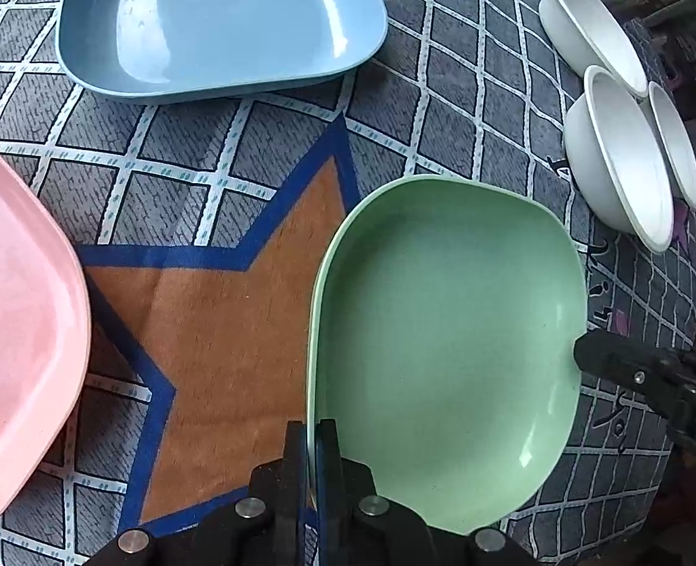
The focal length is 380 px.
From the lens, the green plate @ (446, 348) is about 150 mm away.
The camera depth at pixel (65, 368) is 105 mm.
The estimated depth of pixel (433, 415) from the camera is 148 mm.
